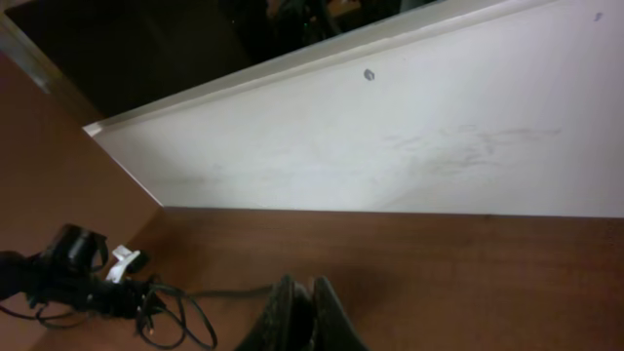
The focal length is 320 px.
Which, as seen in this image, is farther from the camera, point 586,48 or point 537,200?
point 537,200

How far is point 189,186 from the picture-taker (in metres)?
1.072

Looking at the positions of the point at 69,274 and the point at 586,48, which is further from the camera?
the point at 69,274

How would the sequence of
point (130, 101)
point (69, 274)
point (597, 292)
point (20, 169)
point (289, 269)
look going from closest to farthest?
point (597, 292), point (69, 274), point (289, 269), point (20, 169), point (130, 101)

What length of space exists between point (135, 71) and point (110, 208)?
0.531m

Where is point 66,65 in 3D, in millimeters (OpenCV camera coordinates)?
(-817, -369, 1057)

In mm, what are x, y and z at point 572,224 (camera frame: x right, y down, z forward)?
(443, 83, 527)

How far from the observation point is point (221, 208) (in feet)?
3.520

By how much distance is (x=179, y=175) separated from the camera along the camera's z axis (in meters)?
1.045

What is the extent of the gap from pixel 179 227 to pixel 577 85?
3.600ft

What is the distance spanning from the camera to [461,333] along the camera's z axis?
0.477 meters

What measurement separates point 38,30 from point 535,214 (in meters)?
1.454

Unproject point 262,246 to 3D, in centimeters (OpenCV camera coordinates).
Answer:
(-12.2, 18.6, 83.3)

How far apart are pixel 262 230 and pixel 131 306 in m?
0.379

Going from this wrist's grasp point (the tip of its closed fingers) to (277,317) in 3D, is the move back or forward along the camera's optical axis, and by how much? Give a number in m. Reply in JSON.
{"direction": "back", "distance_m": 0.028}

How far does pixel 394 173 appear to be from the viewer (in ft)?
2.101

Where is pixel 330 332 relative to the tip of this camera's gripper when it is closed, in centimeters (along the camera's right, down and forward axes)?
(0.4, -0.4, -3.4)

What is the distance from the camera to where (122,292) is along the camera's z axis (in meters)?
0.571

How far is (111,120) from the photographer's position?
1.044 meters

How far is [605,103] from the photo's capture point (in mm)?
403

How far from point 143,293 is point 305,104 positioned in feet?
1.535

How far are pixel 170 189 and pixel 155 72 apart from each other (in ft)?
1.659

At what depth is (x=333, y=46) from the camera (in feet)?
1.792

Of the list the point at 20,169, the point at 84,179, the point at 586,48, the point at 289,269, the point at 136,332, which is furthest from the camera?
the point at 84,179

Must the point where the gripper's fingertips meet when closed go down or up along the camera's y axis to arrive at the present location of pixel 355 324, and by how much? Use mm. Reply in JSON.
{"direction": "down", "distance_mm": 231}

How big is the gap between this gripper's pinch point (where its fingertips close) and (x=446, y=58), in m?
0.449

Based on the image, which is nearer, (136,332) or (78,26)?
(136,332)
